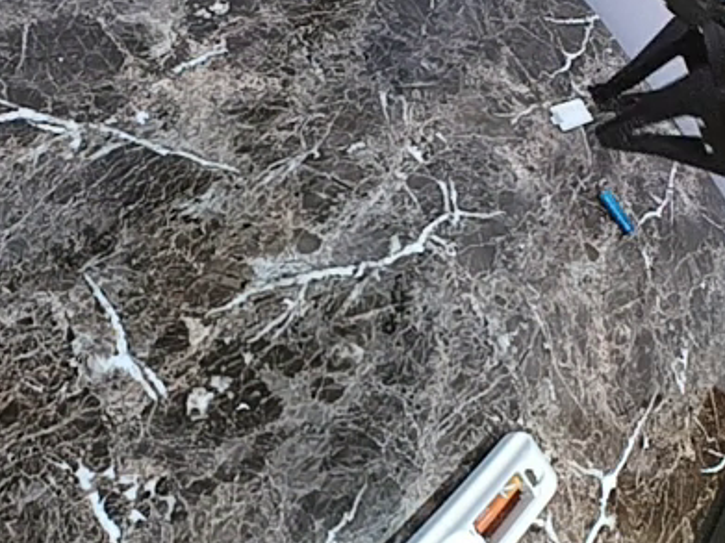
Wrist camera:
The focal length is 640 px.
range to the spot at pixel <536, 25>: 57.1 cm
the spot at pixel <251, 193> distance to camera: 35.1 cm
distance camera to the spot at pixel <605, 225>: 50.5 cm
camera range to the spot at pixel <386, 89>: 43.4 cm
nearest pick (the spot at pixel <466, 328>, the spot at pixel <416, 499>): the spot at pixel <416, 499>
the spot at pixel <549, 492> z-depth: 36.3 cm
